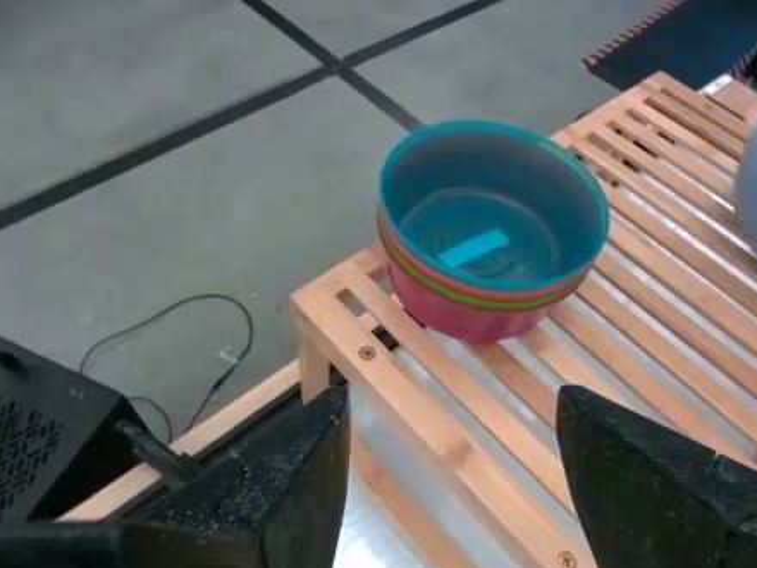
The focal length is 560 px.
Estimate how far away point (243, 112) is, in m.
1.933
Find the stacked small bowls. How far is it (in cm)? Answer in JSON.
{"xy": [491, 224], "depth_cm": 33.3}
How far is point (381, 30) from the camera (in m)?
2.318
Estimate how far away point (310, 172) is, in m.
1.803
